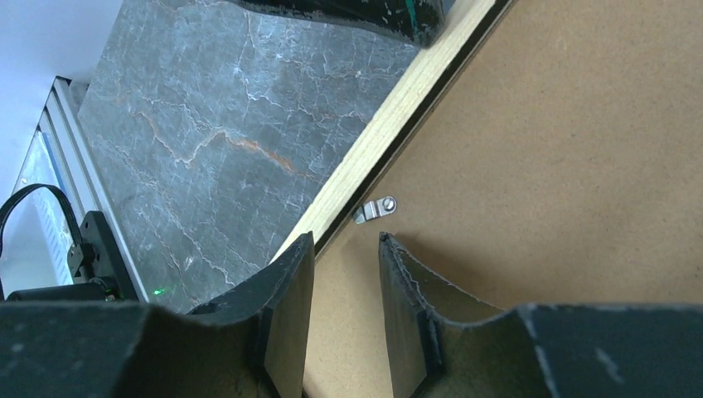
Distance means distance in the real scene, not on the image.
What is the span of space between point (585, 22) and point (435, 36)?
1.96 inches

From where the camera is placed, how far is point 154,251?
0.922ft

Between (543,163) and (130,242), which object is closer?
(543,163)

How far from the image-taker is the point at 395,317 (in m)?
0.10

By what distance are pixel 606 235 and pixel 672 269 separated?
0.02m

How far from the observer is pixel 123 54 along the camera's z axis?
0.34 meters

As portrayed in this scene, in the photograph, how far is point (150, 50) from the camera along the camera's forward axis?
0.31m

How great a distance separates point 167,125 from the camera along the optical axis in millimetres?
282

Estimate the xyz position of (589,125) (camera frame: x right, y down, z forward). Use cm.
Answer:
(7.9, -2.5, 11.7)

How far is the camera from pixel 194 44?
269 millimetres

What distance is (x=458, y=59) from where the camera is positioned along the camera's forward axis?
137mm

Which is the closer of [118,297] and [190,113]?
[190,113]

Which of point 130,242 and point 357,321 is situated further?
point 130,242

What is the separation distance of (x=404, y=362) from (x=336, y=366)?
0.10 metres

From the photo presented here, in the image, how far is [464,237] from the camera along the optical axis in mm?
138

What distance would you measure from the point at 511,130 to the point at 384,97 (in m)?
0.07

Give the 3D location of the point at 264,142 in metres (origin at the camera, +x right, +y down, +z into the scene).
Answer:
(-0.052, -0.035, 0.218)

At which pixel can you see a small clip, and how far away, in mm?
(378, 206), 159 mm
